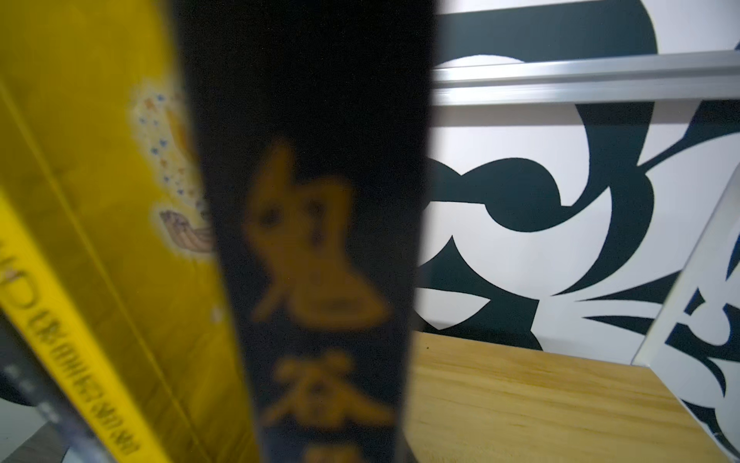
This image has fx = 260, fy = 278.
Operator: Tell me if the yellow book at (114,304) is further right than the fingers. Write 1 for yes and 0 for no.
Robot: 0
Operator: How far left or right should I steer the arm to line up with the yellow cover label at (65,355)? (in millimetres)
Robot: left: 59
